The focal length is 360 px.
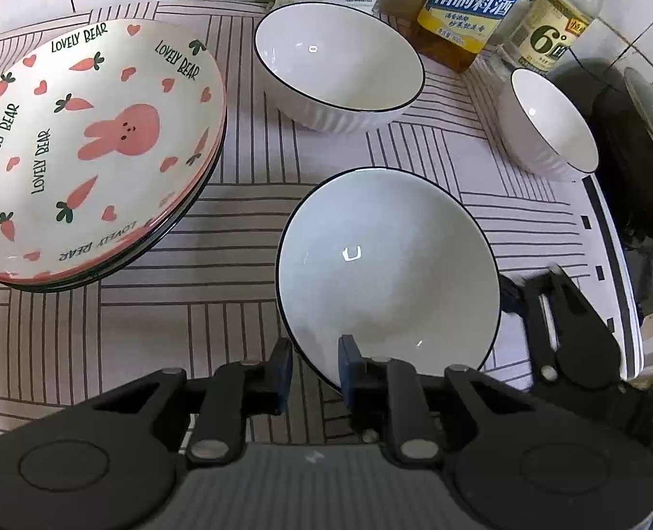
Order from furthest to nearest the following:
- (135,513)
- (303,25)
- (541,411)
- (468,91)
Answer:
(468,91) > (303,25) > (541,411) > (135,513)

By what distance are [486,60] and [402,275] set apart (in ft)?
1.09

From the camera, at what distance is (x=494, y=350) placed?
0.23m

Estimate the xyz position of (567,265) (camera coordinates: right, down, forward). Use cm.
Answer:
(22.2, 0.0, 27.4)

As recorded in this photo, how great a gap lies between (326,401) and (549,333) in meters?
0.13

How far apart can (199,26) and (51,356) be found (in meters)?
0.29

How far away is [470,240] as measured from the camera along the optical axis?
0.577 feet

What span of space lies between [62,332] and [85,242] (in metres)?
0.06

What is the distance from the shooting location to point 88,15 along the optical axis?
0.753 feet

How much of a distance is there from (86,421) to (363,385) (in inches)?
2.84

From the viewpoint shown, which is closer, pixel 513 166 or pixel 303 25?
pixel 303 25

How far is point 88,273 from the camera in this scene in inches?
5.48

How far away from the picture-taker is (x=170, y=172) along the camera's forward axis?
17.6 centimetres

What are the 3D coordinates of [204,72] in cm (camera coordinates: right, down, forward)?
(-7.3, -11.7, 18.5)

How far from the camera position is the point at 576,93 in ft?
1.44

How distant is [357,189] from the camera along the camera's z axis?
16.8 cm

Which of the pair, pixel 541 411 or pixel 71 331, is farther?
pixel 71 331

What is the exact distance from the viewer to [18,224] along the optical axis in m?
0.15

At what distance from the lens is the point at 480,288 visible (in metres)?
0.17

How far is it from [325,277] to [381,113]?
3.90 inches

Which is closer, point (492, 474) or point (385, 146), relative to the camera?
point (492, 474)

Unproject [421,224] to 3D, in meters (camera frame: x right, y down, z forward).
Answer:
(0.050, -0.021, 0.183)

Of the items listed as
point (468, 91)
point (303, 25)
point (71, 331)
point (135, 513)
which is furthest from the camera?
point (468, 91)
